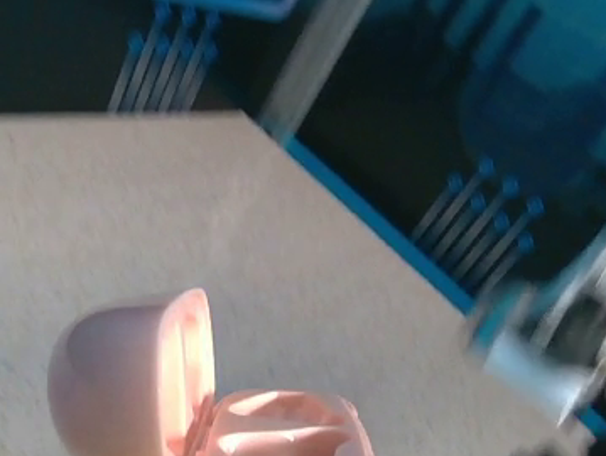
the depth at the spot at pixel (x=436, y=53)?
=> Close to 80.6 cm.
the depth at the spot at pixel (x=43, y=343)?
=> Close to 42.8 cm.
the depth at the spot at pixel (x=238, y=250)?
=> Close to 63.0 cm.
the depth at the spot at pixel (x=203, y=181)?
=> Close to 70.3 cm.
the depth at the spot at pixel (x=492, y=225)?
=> Close to 79.4 cm.
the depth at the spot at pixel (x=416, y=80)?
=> Close to 82.6 cm.
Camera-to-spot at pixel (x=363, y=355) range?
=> 59.7 cm.
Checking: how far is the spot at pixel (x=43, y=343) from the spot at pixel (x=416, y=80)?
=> That's roughly 56.8 cm.
